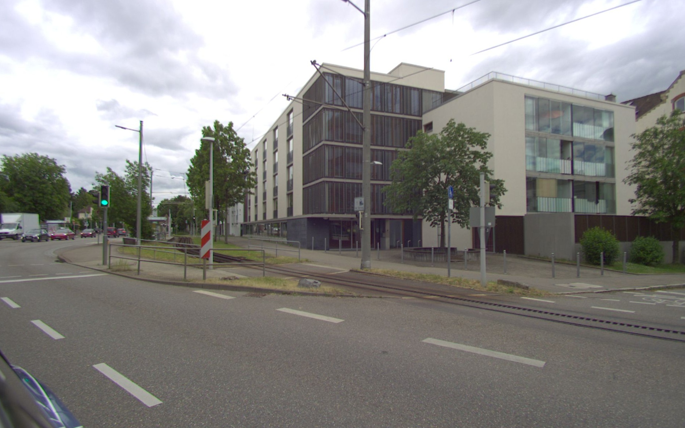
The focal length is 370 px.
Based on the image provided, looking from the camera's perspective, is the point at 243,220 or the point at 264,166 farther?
the point at 243,220

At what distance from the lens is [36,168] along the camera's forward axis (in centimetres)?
7732

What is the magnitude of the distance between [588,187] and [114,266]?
117 ft

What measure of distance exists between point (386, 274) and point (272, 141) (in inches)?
1357

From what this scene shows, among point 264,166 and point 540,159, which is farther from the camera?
point 264,166

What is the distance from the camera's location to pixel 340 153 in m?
27.9

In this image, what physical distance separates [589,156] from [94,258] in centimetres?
3382

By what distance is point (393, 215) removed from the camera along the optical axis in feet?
91.3

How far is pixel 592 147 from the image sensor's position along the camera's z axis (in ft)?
94.5

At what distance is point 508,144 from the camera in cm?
2407

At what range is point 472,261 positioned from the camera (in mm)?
18102

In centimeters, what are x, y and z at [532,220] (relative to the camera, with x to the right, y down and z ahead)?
(1076, 35, 2094)

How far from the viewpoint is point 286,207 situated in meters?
37.4

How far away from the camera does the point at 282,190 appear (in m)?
38.8

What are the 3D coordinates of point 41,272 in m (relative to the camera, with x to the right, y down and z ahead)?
(-9.21, 1.73, 10.98)

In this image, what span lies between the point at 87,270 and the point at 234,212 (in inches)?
2366

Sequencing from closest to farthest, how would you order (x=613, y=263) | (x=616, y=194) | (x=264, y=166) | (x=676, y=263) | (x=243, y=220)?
1. (x=613, y=263)
2. (x=676, y=263)
3. (x=616, y=194)
4. (x=264, y=166)
5. (x=243, y=220)

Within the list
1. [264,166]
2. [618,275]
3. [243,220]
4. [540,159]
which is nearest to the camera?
[618,275]

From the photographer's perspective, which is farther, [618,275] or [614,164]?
[614,164]

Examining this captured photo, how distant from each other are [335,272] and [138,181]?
1007 inches

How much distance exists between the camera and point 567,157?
26.9m

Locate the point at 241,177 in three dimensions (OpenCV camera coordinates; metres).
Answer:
(-8.77, -3.05, 31.54)

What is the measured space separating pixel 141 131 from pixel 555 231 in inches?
1157
